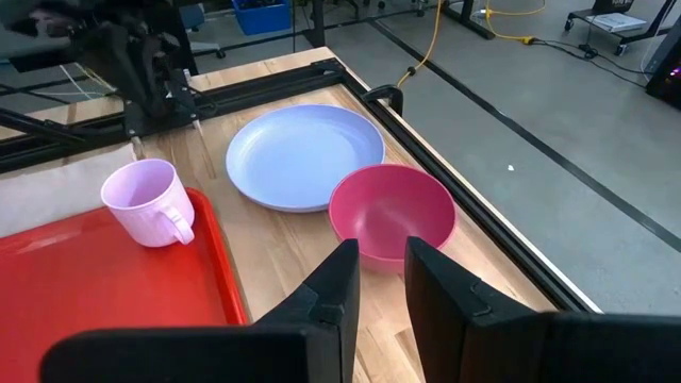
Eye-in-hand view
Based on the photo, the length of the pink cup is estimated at 4.5 inches.
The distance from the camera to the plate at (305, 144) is 24.0 inches.
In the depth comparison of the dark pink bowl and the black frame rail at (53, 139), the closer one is the dark pink bowl.
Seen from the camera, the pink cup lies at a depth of 16.3 inches.
